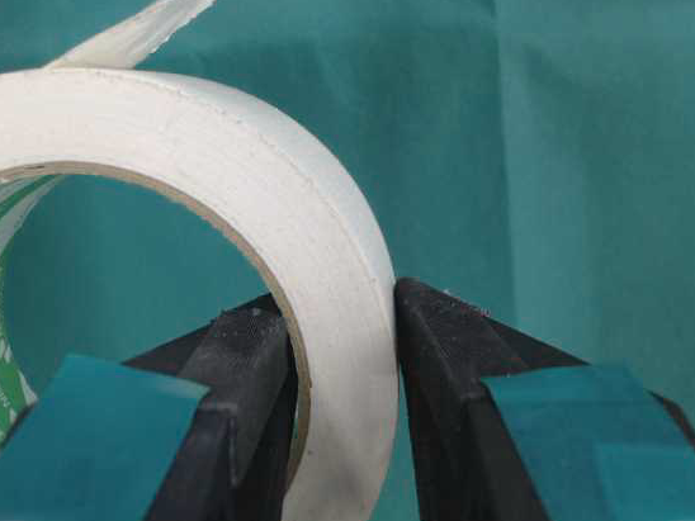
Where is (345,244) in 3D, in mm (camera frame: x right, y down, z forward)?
(0, -3, 128)

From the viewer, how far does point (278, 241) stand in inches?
5.01

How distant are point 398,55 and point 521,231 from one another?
0.087 metres

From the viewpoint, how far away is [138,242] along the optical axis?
329mm

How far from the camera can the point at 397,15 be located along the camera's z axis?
323 mm

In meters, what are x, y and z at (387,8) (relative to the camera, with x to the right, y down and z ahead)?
(0.016, -0.100, 0.323)

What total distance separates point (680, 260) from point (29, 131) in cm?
28.1

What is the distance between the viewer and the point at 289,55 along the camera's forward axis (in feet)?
1.068

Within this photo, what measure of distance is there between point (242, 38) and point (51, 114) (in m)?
0.214

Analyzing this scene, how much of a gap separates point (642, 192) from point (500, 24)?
0.291 feet

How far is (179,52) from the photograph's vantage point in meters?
0.325

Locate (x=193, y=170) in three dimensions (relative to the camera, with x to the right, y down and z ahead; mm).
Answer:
(-24, -14, 124)

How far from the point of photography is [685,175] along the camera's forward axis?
0.331 meters

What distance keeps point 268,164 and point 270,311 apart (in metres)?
0.024

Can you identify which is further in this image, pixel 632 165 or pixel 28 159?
pixel 632 165

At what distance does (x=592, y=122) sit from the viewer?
1.079 ft

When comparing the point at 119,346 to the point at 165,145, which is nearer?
the point at 165,145

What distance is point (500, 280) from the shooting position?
0.332 metres

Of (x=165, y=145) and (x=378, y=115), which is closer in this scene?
(x=165, y=145)

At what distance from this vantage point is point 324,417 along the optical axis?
0.137 metres
